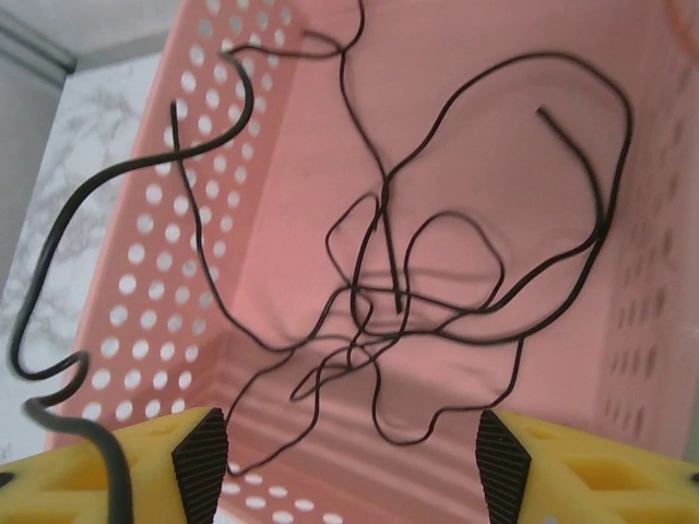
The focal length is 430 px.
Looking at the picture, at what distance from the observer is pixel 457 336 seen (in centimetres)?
19.1

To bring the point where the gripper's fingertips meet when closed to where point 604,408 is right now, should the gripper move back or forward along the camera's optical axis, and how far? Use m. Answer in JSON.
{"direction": "forward", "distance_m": 0.055}

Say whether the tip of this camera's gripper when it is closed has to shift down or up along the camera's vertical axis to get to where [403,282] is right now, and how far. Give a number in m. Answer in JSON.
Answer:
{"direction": "up", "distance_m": 0.027}

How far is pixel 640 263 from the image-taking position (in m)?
0.130

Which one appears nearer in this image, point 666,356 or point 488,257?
point 666,356

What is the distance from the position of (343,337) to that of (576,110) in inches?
5.83

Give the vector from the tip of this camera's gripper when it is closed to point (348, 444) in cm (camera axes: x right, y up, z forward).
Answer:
(-0.1, -5.0, 11.1)

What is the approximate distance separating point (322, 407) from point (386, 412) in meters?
0.034

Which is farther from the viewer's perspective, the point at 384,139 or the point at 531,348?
the point at 384,139

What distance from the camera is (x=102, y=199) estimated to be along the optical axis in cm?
34.7

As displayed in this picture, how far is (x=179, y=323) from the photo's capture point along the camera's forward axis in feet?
0.742

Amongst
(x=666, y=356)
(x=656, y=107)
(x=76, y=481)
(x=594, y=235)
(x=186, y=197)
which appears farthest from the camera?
(x=186, y=197)

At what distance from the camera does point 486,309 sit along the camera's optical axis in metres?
0.186

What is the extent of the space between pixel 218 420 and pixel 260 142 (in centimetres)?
19.9

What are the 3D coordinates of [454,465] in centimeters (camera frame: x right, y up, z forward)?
(4.4, -8.4, 18.1)

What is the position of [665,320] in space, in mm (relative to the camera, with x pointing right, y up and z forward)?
(71, -12, 96)

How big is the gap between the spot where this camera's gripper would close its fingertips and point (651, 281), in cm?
8.9

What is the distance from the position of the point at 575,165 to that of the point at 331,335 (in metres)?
0.136

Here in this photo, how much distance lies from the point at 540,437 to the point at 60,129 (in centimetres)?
47.8

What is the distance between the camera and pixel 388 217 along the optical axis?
219 mm

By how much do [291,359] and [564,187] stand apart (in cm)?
15.5

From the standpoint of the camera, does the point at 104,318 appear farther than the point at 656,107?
Yes

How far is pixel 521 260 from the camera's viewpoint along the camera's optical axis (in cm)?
18.5

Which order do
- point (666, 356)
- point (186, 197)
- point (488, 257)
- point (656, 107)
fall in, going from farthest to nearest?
point (186, 197) → point (488, 257) → point (656, 107) → point (666, 356)

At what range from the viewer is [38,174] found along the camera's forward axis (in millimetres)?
406

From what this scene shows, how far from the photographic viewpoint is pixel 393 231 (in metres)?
0.216

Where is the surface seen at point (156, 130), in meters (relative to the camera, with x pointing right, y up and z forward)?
(-0.091, 0.064, 0.203)
